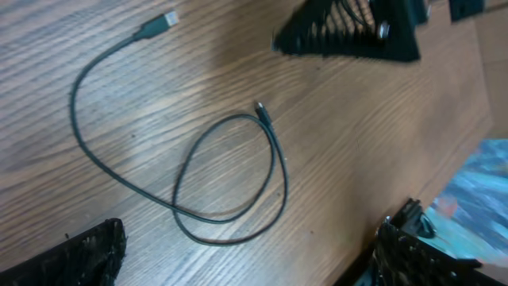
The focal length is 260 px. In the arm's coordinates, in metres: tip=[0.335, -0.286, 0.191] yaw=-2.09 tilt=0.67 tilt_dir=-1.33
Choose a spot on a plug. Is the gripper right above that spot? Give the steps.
Plug: at (162, 18)
Spot straight below the gripper: (158, 171)
Offset right in the picture ≈ -0.001 m
Offset up in the picture ≈ 0.154 m
Picture right, in the arm's axes = (cos(yaw), sin(yaw)) = (cos(-2.09), sin(-2.09)) = (-0.496, -0.868)
Picture up, in the arm's axes = (-sin(yaw), cos(yaw)) = (0.868, -0.496)
Move = offset right × picture right + offset up × picture up = -0.001 × (-0.496, -0.868) + 0.154 × (0.868, -0.496) = (0.134, -0.076) m
Target = tip + move = (0.335, -0.286) + (0.134, -0.076) = (0.469, -0.362) m
Distance to move = √(0.134² + (-0.076)²) = 0.154 m
Lined up (within 0.02 m)? 0.154 ≥ 0.02, so no
